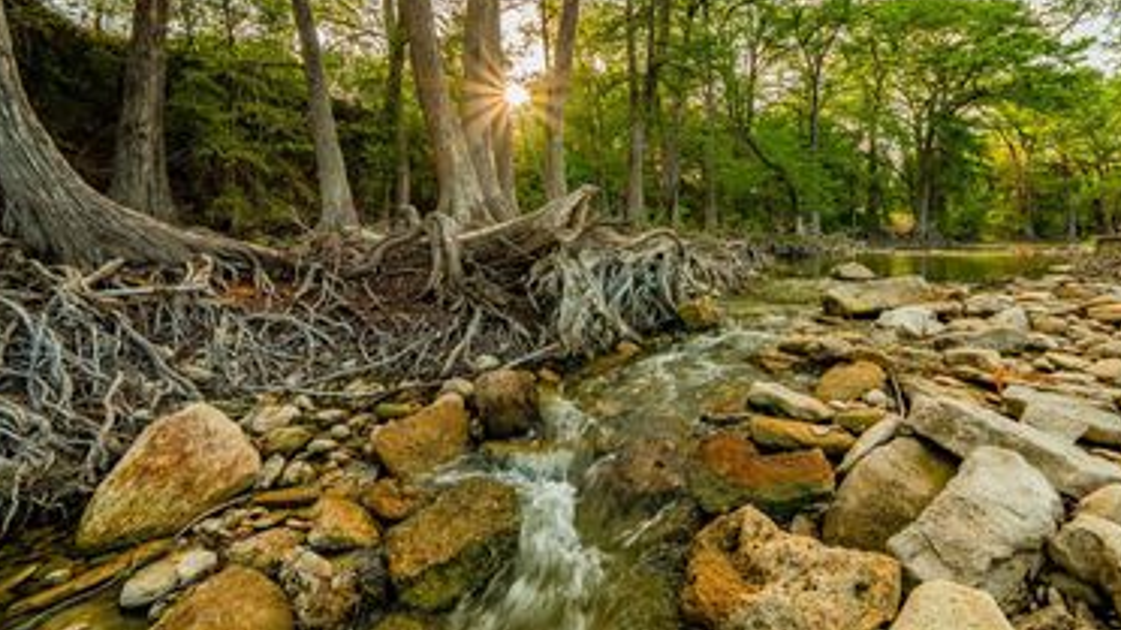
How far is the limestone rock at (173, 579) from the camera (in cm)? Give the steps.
Edge pixels: (119, 604), (215, 551)
Real span ≈ 38.7 cm
Span in the image = √((215 - 119)² + (604 - 551)²) = 110 px
Focal length ≈ 530 px
Distance = focal length · real span / span in the image = 530 · 38.7 / 110 = 186.5 cm
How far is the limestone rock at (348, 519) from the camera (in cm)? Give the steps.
Edge pixels: (307, 535), (380, 535)
Real span ≈ 29.2 cm
Span in the image = 380 - 307 = 73 px
Distance = focal length · real span / span in the image = 530 · 29.2 / 73 = 212.0 cm
